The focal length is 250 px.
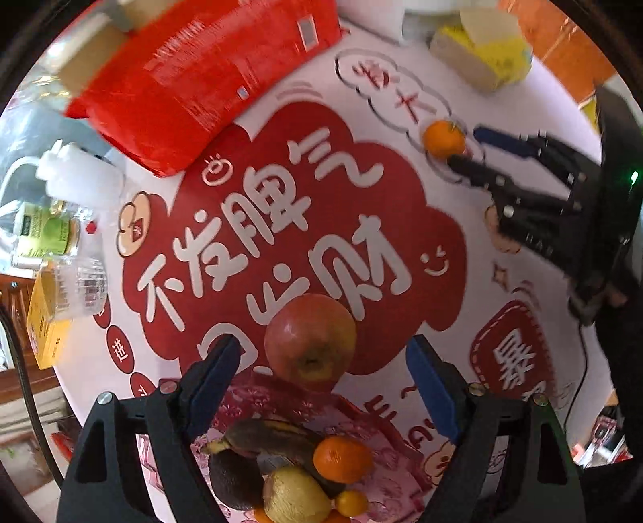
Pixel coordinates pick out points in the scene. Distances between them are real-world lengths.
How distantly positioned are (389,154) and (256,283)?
0.17 meters

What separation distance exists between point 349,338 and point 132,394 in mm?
295

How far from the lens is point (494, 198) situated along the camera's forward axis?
0.13 meters

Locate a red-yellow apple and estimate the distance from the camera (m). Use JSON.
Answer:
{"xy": [310, 337], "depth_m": 0.151}

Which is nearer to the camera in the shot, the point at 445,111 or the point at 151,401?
the point at 151,401

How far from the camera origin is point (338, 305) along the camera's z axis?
0.18 metres

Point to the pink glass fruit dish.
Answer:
(362, 419)

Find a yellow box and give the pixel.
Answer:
(46,322)

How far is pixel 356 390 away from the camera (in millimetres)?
203

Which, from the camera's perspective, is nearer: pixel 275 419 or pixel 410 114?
pixel 275 419

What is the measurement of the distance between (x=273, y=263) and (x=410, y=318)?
0.13 meters

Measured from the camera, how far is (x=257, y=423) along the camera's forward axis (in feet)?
0.56

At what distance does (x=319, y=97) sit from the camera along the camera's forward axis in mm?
213

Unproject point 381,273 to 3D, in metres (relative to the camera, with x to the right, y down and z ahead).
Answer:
(0.052, 0.001, 0.204)

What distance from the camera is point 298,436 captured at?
0.17 meters

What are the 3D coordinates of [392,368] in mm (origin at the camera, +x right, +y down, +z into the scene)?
(64, 85, 201)

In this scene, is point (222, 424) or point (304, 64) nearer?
point (222, 424)

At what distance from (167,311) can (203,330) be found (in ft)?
0.16

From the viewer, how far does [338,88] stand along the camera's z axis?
21.2 cm

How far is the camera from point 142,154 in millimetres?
163
